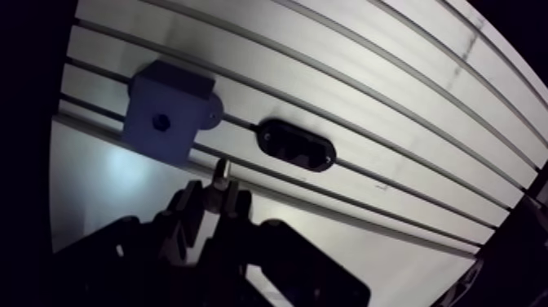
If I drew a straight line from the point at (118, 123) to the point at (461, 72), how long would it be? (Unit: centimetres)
45.3 centimetres.
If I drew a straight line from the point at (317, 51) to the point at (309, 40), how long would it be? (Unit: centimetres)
1.6 centimetres.
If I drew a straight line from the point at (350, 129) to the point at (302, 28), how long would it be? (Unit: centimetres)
14.3 centimetres.
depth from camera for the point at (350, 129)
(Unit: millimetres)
390 millimetres.
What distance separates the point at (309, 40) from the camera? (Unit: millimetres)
326 millimetres.
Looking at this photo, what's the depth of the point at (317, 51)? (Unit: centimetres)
33.3 centimetres.
